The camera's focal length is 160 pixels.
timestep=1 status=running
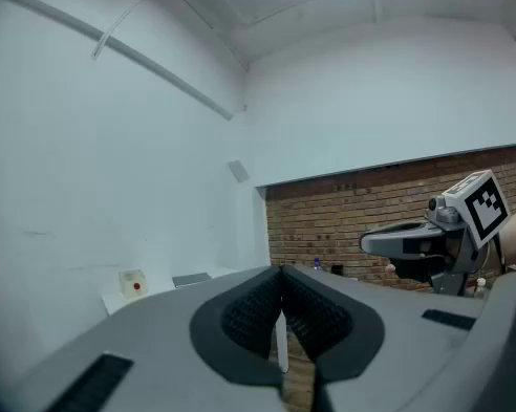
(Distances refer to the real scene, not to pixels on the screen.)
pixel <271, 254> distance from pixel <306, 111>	1.51 m
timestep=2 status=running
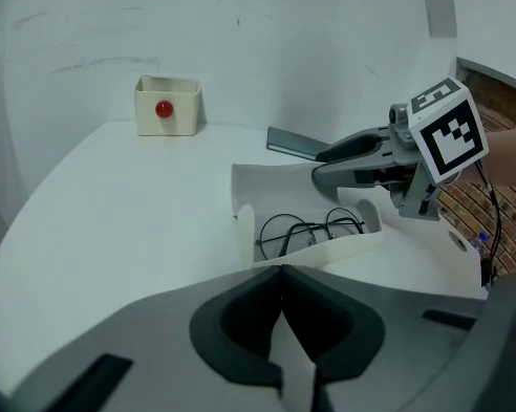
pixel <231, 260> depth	0.14 m
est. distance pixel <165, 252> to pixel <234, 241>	0.06 m
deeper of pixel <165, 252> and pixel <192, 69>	pixel <192, 69>
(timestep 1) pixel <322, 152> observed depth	1.27 m
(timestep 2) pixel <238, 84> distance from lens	0.33 m
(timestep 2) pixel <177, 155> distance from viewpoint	0.25 m
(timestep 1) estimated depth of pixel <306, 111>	1.36 m
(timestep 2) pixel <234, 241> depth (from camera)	0.16 m
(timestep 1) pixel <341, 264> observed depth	1.25 m
